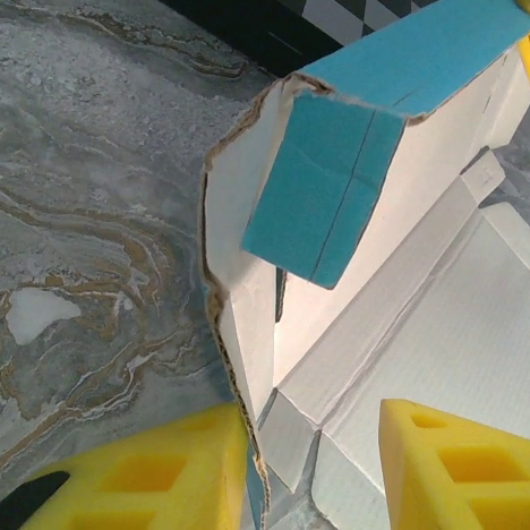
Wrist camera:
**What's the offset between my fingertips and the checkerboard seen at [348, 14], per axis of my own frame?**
right 0.9 in / up 3.6 in / forward 9.6 in

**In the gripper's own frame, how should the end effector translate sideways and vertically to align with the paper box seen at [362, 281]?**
right 1.1 in / down 1.5 in

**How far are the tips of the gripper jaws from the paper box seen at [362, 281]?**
~5.6 in

